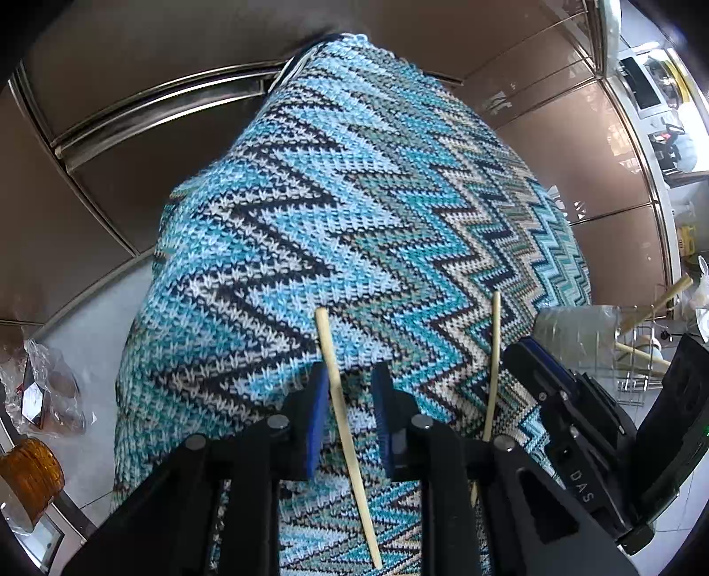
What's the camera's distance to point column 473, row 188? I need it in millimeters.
204 millimeters
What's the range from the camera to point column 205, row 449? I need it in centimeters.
6.2 centimeters
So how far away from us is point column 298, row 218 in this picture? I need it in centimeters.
13.1 centimeters
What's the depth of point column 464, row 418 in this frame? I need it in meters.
0.173 meters
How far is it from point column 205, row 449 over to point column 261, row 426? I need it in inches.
0.8 inches
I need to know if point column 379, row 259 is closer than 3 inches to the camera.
nope
